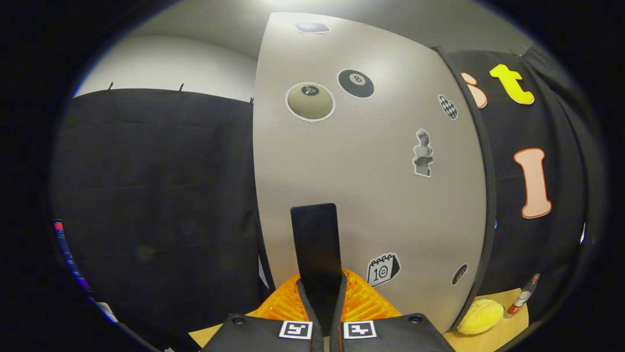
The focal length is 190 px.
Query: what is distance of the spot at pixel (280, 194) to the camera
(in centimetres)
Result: 14.3cm.
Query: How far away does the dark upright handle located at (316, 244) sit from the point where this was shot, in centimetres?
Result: Estimated at 11.8cm.
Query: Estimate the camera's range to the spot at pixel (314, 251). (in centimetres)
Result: It's roughly 11.7cm from the lens.
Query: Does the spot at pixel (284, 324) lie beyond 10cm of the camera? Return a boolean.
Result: false
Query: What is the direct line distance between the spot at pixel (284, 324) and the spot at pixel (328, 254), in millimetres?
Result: My estimate is 66mm.
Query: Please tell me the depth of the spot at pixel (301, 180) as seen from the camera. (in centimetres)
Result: I'd estimate 14.9cm.
